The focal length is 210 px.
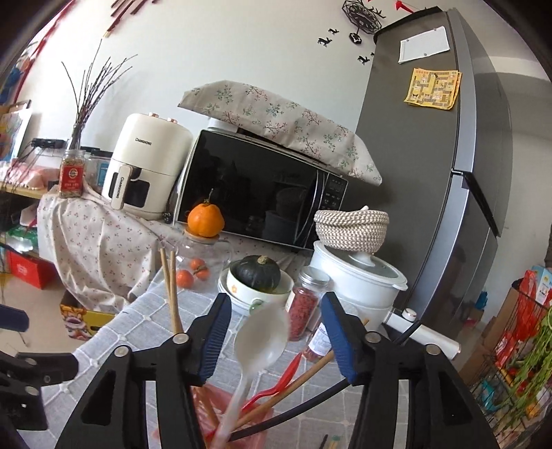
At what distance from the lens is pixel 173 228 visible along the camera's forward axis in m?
0.526

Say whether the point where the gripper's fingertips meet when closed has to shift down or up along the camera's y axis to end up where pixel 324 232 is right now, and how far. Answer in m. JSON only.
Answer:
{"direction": "up", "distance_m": 0.058}

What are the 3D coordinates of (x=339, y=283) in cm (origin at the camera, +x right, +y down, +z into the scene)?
(11.6, 7.5, 37.9)

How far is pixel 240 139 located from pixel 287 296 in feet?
1.250

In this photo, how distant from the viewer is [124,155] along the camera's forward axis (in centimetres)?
43.0

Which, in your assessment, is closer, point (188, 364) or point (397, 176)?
point (188, 364)

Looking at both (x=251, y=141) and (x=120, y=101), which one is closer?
(x=251, y=141)

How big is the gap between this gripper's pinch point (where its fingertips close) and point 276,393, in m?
0.084

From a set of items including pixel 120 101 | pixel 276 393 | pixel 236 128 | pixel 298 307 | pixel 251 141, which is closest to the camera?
pixel 276 393

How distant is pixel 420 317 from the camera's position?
1.519ft

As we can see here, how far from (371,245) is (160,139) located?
0.580 m

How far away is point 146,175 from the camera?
472 mm

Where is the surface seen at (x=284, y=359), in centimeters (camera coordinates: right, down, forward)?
(1.2, 20.5, 33.5)

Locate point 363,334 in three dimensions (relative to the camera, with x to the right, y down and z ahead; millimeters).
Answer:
(36, 38, 78)

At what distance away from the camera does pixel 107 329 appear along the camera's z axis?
23.6cm

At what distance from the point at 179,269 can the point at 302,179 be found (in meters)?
0.387

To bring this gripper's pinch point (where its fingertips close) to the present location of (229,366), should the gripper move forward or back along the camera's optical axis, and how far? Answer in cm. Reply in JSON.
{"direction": "forward", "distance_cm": 15.4}

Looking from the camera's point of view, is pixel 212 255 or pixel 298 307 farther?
pixel 212 255

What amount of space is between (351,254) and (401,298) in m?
0.259

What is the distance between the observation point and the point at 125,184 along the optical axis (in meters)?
0.409

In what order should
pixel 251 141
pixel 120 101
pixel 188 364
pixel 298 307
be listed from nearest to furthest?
pixel 188 364 → pixel 298 307 → pixel 251 141 → pixel 120 101

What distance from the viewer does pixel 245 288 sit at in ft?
1.307

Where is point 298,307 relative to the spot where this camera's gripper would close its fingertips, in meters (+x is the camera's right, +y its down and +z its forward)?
(0.038, 0.081, 0.243)

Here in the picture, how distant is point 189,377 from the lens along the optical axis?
60 millimetres

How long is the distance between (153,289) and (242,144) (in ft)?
1.287

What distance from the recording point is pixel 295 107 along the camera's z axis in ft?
1.535

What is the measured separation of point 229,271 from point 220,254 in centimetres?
7.8
